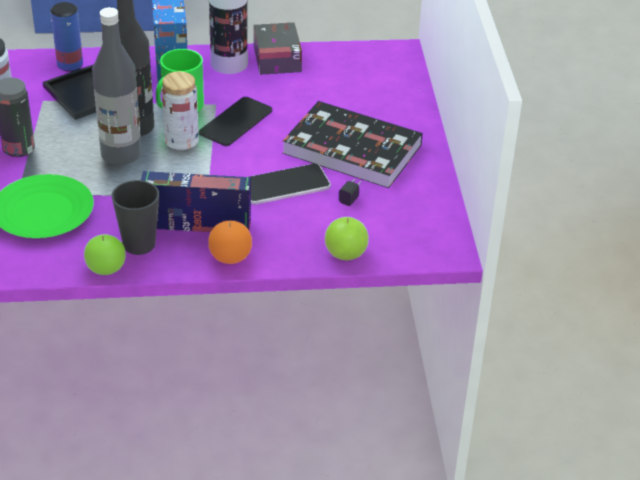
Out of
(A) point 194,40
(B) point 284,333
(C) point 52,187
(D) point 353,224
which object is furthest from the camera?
(A) point 194,40

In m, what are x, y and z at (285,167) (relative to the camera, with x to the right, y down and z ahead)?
(-0.064, -0.134, 2.470)

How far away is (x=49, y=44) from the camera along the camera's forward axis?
3.872 metres

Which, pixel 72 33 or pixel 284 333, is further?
pixel 284 333

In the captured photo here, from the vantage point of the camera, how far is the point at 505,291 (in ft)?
10.242

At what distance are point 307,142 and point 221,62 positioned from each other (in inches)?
12.63

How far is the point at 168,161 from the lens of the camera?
8.113ft

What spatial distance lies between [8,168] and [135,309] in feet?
2.230

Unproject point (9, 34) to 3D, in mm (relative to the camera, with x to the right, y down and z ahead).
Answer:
(-910, -602, 3907)

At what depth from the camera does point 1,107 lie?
7.852 ft

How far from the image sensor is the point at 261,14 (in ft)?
13.223

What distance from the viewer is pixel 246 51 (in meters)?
2.696

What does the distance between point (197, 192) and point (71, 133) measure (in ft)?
1.287

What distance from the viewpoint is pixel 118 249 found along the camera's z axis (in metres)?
2.204

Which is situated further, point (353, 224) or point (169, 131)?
point (169, 131)

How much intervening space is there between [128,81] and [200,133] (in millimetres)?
221

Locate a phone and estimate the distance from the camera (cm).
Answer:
(235, 121), 256.1 cm

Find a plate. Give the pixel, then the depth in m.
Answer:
(44, 205), 2.359 m

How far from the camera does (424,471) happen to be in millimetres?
2706
